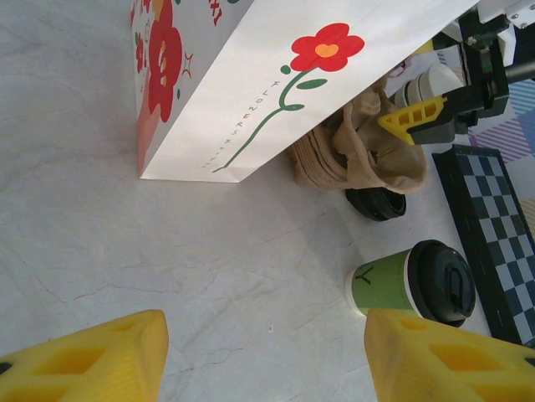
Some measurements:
[request] To center the white printed paper bag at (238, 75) on the gripper's axis, what sideways and vertical motion is required, in mm?
[reply] left: 15 millimetres, up: 54 millimetres
[request] Is the gripper to the left of the black lid at (440, 280) in the image? (yes/no)
[reply] yes
[request] gripper pushed 100 millimetres where it points... still short of the white printed paper bag? (yes/no)
[reply] yes
